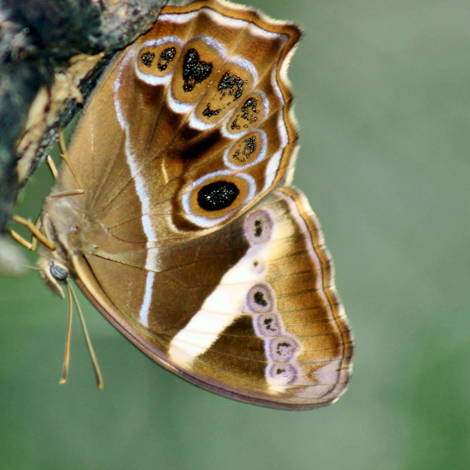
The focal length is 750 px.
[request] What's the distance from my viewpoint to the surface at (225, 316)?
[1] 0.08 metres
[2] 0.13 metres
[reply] [1]
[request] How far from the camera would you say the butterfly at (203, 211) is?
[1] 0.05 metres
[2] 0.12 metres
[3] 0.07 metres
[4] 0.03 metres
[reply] [3]
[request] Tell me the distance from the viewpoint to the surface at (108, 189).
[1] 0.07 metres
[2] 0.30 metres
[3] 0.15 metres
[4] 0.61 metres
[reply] [1]
